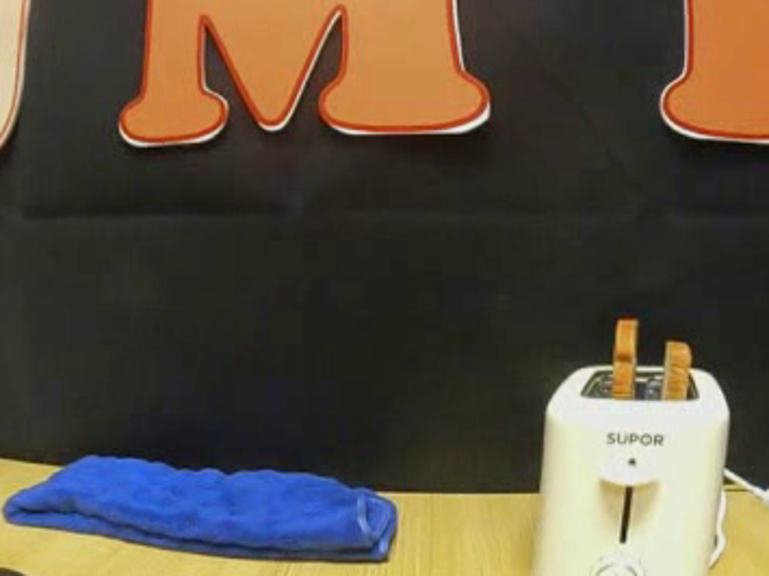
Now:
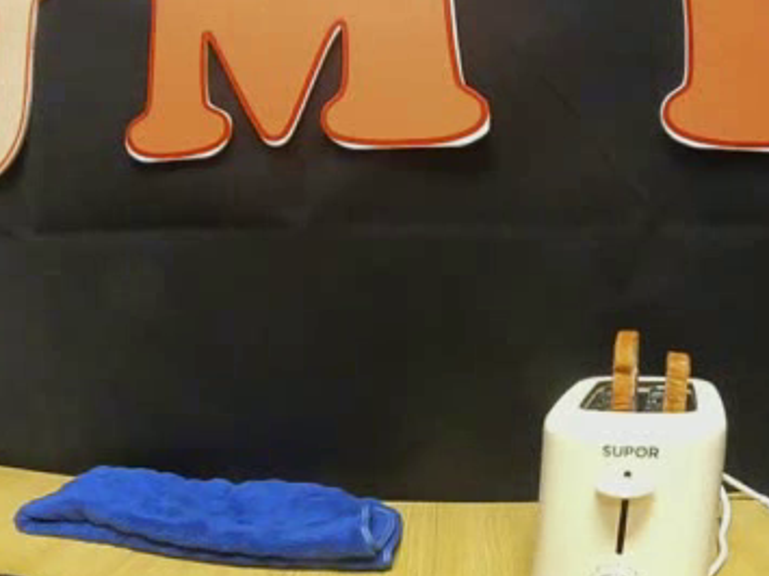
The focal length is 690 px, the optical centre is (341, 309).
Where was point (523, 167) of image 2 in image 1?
[521, 155]
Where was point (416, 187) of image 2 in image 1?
[415, 174]
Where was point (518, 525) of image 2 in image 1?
[516, 515]
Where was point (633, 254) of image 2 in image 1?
[631, 244]
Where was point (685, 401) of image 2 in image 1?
[686, 390]
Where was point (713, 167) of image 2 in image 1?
[711, 158]
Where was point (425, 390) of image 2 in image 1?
[420, 379]
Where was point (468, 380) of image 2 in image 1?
[463, 369]
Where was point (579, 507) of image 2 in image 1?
[582, 495]
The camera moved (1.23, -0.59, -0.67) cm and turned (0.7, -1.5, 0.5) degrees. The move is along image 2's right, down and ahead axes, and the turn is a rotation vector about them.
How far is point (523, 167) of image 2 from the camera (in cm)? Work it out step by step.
Match in image 1: (521, 155)
Lens distortion: too large to triangulate
Depth: about 59.0 cm
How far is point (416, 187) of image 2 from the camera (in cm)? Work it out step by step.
Match in image 1: (415, 174)
Lens distortion: too large to triangulate
Depth: about 62.7 cm
